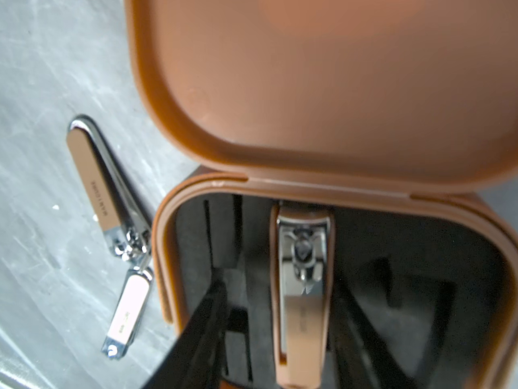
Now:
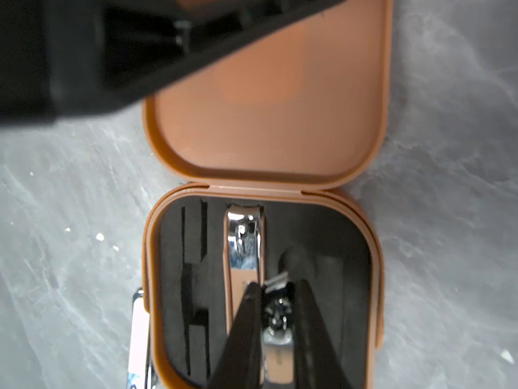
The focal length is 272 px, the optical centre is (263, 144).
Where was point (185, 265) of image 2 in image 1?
[215, 269]
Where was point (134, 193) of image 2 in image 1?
[133, 167]
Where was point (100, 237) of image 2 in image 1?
[97, 218]
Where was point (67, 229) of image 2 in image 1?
[55, 207]
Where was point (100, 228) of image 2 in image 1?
[96, 208]
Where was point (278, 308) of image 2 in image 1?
moved
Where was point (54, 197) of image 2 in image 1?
[28, 166]
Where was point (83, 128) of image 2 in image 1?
[44, 69]
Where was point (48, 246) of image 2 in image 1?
[37, 224]
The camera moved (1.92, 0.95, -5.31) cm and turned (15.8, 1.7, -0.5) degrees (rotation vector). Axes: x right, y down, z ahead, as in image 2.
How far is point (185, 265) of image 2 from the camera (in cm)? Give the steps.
In image 1: (215, 269)
Lens distortion: small, but non-square pixels can throw off triangulation
Estimated depth ≈ 13.0 cm
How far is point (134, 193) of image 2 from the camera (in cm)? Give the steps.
In image 1: (133, 167)
Lens distortion: small
With the camera's turn undone = (133, 167) rotated by (-15.8, -1.7, 0.5) degrees = (114, 246)
Parallax in y = 246 - 193 = 53 px
Pixels from centre = 246 - 144 = 102 px
Depth = (focal length * move down - pixels from centre * move ahead) / parallax = (272 * 0.95 - 102 * (-5.31)) / 53 = (258.4 - (-541.62)) / 53 = 800.02 / 53 = 15.1 cm
